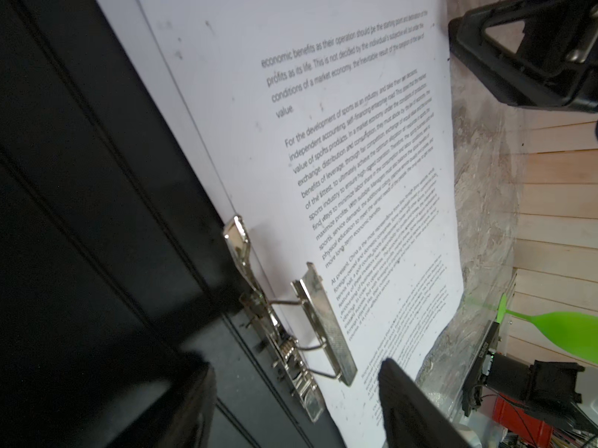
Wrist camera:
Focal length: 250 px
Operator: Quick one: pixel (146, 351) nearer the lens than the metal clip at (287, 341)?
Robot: Yes.
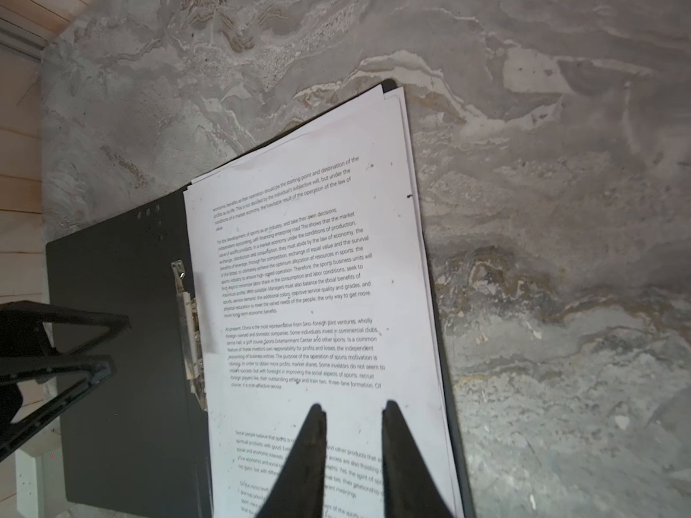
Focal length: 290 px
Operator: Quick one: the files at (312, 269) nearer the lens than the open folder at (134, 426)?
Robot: Yes.
